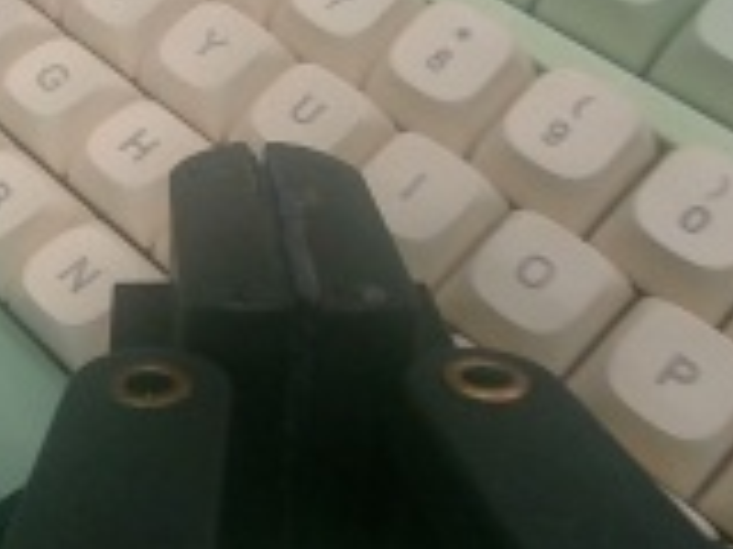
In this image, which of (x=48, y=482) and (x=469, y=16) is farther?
(x=469, y=16)

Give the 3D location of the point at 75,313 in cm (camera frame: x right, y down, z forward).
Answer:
(-3.7, 0.5, 12.3)

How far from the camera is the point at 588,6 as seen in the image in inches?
5.68

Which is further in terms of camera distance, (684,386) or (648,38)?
(648,38)

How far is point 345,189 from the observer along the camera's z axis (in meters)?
0.089

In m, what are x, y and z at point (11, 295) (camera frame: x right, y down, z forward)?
(-0.047, 0.003, 0.127)

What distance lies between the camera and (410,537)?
7.7 cm

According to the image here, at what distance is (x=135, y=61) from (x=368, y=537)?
91 mm

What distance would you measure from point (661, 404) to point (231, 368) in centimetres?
6.0

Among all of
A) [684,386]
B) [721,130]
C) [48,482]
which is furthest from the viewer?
[721,130]

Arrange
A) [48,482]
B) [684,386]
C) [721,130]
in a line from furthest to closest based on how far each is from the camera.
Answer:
[721,130] > [684,386] > [48,482]

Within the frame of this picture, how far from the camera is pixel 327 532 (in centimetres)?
8.0

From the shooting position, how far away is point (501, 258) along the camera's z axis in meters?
0.127

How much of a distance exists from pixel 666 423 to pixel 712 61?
0.050m

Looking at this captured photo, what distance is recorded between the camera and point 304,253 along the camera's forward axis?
81mm

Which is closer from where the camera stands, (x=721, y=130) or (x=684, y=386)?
(x=684, y=386)

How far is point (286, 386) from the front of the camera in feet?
0.253

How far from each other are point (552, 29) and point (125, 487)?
0.109m

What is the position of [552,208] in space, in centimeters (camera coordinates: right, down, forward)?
(2.3, -0.9, 13.3)

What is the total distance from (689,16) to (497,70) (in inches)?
1.11

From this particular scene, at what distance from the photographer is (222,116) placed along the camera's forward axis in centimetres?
14.0

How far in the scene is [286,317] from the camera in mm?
75

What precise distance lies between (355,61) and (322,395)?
0.076 meters
